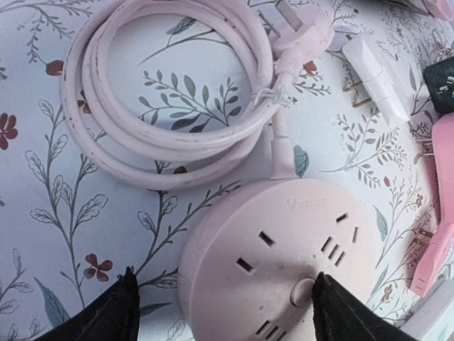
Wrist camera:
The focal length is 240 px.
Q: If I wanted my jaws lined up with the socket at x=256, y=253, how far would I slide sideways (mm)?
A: Just about 11 mm to the right.
